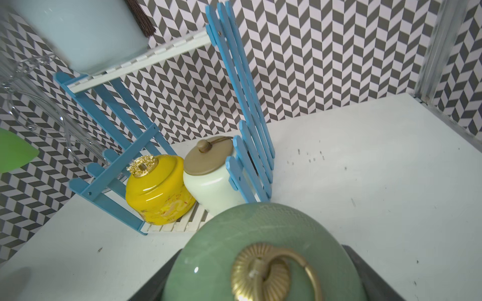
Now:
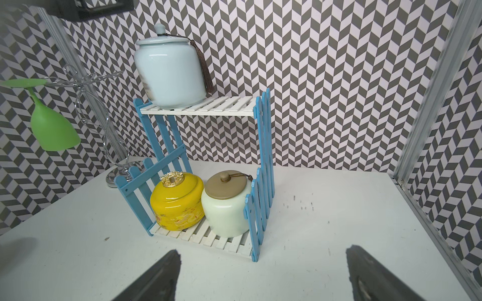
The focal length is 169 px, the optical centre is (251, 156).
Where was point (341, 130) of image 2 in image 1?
[342, 52]
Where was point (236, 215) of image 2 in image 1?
[227, 189]
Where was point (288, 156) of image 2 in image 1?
[282, 107]
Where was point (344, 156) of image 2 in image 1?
[350, 86]
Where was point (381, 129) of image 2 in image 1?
[395, 33]
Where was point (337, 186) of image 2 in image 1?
[347, 125]
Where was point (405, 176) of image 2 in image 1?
[430, 91]
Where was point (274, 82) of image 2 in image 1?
[242, 8]
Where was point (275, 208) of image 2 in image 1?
[278, 168]
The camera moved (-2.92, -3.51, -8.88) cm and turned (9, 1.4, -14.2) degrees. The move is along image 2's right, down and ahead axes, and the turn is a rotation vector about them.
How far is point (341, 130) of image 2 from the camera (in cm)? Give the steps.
Same point in image 1: (342, 52)
Lens distortion: small, but non-square pixels can throw off triangulation
Depth by eye ~ 55.2 cm
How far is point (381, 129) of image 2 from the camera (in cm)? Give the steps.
Same point in image 1: (395, 33)
Lens distortion: small, but non-square pixels can throw off triangulation
Depth by eye ~ 52.4 cm
